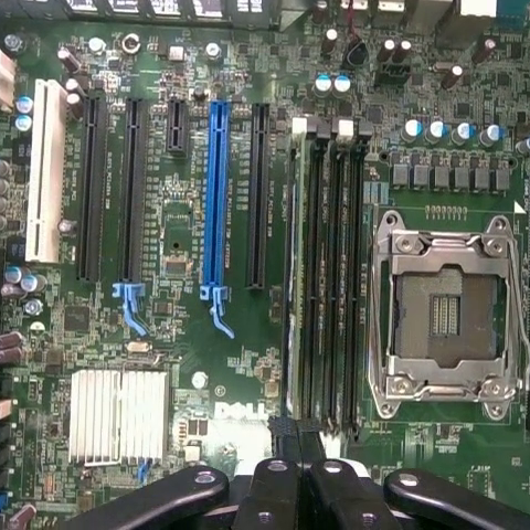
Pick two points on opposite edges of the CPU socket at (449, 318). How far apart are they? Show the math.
Real size ≈ 8.4 cm
Edges: (448, 401), (451, 232)
Apparent size = √((451 − 448)² + (401 − 232)²) = 169 px
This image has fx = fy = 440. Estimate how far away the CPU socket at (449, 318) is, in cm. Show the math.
Depth = focal length × real size / apparent size = 440 × 8.4 / 169 = 21.9 cm
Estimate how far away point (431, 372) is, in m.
0.215
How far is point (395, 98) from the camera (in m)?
0.224
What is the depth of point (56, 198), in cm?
21.1
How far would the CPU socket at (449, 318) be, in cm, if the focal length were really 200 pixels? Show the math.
Depth = focal length × real size / apparent size = 200 × 8.4 / 169 = 9.9 cm
